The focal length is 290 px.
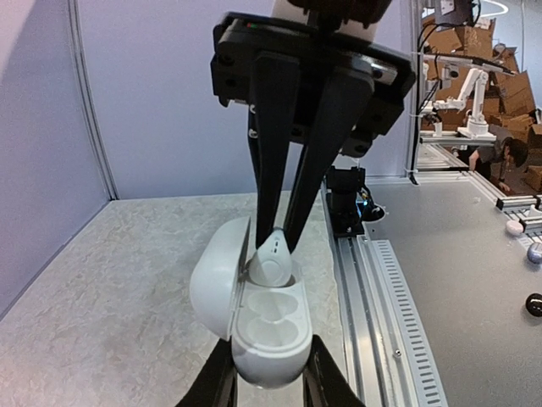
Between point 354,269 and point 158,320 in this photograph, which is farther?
point 354,269

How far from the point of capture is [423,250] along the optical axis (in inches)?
20.94

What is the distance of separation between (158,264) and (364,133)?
1.789 feet

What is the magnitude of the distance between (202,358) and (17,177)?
0.636 m

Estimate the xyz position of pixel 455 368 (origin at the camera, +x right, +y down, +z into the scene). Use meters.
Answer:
(0.259, 0.234, 0.296)

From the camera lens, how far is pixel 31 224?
58.3 cm

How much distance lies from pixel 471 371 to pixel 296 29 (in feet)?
1.471

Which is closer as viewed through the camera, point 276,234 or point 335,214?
point 276,234

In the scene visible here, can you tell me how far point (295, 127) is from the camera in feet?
0.515

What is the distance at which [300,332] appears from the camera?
0.076 meters

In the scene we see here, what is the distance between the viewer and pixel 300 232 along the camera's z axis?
0.113 meters

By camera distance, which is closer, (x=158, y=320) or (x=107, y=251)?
(x=158, y=320)

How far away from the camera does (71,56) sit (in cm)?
70.7

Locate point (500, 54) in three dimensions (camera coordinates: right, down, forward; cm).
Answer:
(312.1, -194.6, 265.9)

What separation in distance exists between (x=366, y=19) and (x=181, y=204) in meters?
0.798

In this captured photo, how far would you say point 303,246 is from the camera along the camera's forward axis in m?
0.595

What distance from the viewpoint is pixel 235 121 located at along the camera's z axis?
0.816 meters
